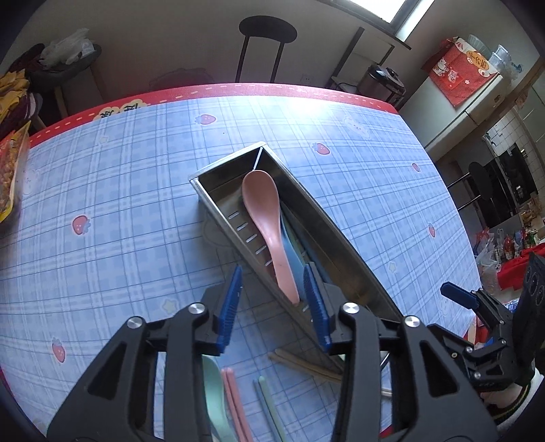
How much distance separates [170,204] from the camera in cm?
21.4

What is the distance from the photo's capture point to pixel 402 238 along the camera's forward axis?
0.961 feet

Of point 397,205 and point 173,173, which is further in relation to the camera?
point 397,205

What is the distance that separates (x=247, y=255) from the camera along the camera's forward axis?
176mm

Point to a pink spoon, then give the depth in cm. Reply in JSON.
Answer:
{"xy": [266, 217], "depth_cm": 21.6}

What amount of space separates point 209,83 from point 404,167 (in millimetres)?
1003

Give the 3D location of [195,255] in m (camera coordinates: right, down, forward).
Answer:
(-0.078, 0.037, 0.201)

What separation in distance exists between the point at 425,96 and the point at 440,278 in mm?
1690

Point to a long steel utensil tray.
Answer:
(217, 207)

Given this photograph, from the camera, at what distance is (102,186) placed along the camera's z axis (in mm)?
193

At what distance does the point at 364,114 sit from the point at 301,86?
159mm

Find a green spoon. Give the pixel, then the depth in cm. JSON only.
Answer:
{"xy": [214, 390], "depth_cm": 14.1}

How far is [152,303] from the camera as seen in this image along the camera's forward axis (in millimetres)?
169

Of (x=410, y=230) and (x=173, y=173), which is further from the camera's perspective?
(x=410, y=230)

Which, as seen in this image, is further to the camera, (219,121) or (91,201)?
(219,121)

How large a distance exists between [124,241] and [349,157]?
0.35 m

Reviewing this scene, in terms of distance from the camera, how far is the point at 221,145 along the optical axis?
0.866 ft

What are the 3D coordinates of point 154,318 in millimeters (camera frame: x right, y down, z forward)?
(-114, 97, 163)

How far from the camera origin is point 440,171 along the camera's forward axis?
5.399 feet

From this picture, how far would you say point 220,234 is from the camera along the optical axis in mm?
217
